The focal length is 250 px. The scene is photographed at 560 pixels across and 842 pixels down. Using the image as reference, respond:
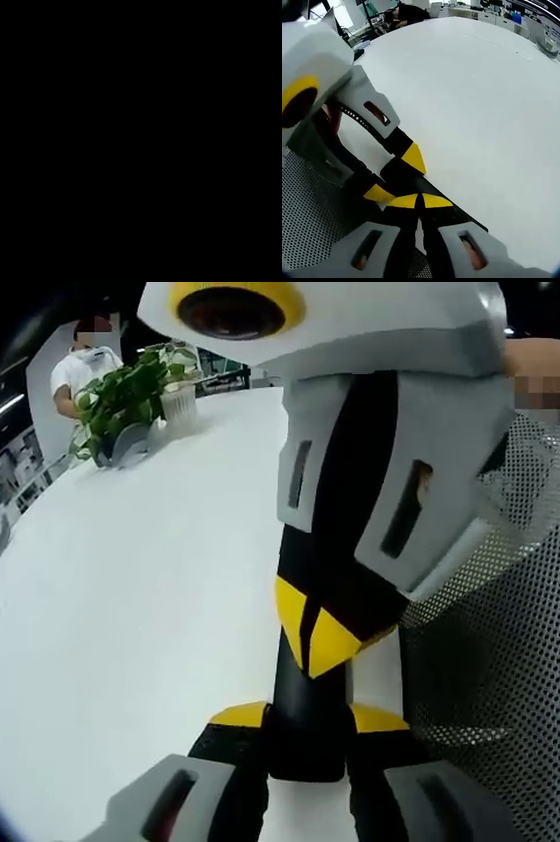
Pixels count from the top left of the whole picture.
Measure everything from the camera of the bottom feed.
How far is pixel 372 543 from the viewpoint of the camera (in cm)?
6.9

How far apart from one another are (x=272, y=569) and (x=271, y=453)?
0.789 ft

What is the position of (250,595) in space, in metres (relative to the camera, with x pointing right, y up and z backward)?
(-0.022, -0.024, -0.176)

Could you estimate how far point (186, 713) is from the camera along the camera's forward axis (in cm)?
12.0

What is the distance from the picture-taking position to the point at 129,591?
191mm

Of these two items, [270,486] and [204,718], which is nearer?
[204,718]

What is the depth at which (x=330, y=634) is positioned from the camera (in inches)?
3.64

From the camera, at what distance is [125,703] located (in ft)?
0.403

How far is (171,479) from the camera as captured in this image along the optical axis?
1.107 ft

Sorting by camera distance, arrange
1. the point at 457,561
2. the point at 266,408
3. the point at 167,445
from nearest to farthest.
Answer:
the point at 457,561 → the point at 167,445 → the point at 266,408

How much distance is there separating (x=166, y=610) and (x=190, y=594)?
0.077ft

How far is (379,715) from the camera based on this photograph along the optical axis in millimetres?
79

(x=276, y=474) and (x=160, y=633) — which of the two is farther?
(x=276, y=474)

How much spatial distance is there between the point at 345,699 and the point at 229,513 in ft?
0.682

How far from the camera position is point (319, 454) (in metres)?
0.080

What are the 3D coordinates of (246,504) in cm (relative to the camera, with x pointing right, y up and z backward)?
(-3.7, 6.2, -26.1)

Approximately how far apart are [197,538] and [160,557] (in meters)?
0.041
